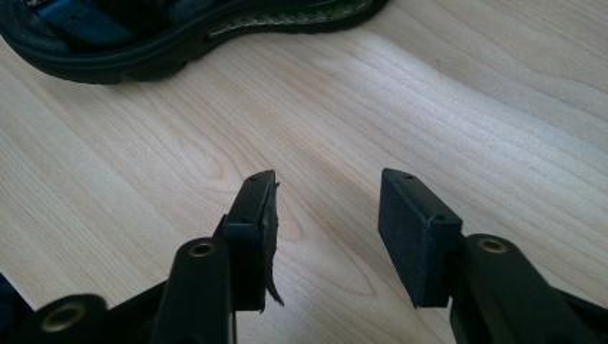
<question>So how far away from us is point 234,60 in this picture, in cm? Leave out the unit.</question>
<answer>16.1</answer>
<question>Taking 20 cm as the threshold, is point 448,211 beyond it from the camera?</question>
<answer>Nope</answer>
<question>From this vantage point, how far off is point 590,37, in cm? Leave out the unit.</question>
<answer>13.5</answer>
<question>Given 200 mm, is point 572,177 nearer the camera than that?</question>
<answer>Yep</answer>
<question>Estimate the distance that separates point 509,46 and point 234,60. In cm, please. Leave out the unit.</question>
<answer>13.1</answer>
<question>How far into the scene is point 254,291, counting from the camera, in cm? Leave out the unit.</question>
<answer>7.3</answer>
